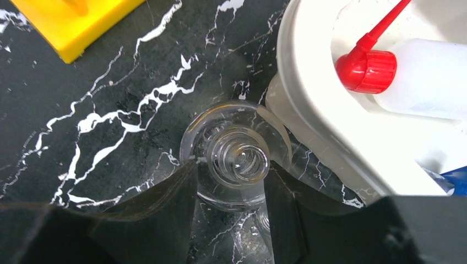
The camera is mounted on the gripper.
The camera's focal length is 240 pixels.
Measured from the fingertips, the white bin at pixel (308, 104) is 8.9 cm away.
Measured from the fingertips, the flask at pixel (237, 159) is 1.4 cm away.
